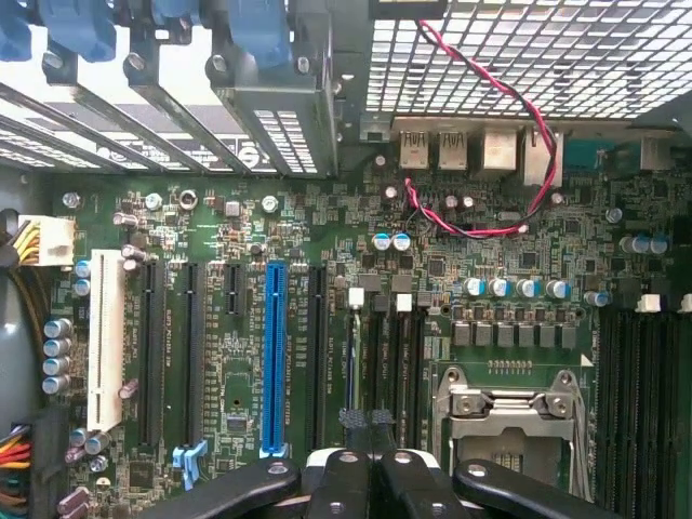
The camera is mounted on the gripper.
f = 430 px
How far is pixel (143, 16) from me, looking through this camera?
Maybe 100 mm.
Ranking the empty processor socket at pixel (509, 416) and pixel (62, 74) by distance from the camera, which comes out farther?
The empty processor socket at pixel (509, 416) sits farther back.
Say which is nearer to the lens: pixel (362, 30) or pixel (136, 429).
That would be pixel (362, 30).
